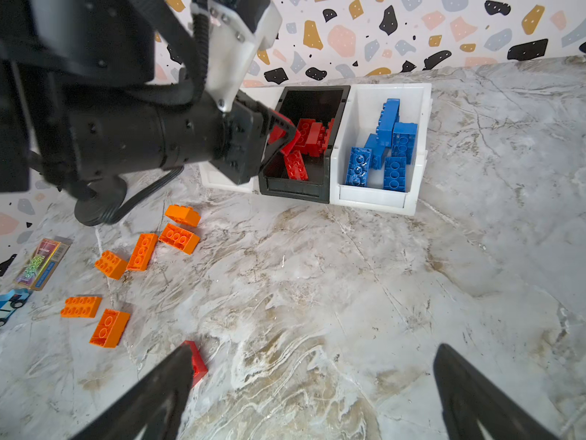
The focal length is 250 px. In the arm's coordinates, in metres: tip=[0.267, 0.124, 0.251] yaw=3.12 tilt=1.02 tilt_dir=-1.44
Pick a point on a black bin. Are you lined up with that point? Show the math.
Black bin: at (315, 103)
Spot straight below the gripper: (360, 368)
Gap right in the image ≈ -0.034 m
Gap up in the image ≈ 0.378 m
Image right, in the arm's axes = (cos(yaw), sin(yaw)) = (cos(3.12), sin(3.12)) = (-1.000, 0.022)
Image up, in the arm's axes = (-sin(yaw), cos(yaw)) = (-0.022, -1.000)
Move = gap right · image right + gap up · image up = -0.034 · (-1.000, 0.022) + 0.378 · (-0.022, -1.000) = (0.026, -0.379) m
Target = tip + move = (0.267, 0.124) + (0.026, -0.379) = (0.293, -0.255) m
Distance to move = √(0.026² + (-0.379)²) = 0.380 m
Lined up (within 0.02 m)? 0.380 ≥ 0.02, so no
